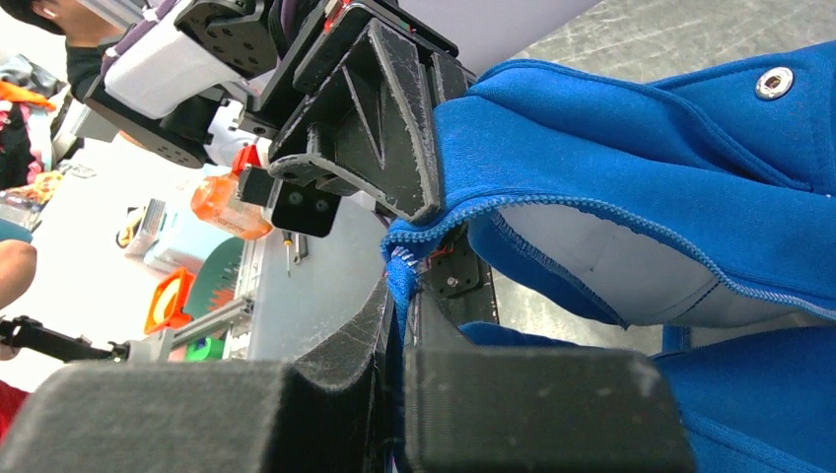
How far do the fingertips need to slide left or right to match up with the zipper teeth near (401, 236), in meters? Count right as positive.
-0.002
